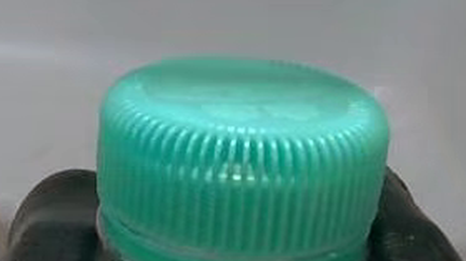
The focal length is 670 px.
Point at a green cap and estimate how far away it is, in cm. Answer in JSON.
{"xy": [240, 165], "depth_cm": 6.2}
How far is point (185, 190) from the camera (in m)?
0.064
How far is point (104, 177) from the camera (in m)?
0.071
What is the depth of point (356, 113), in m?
0.072
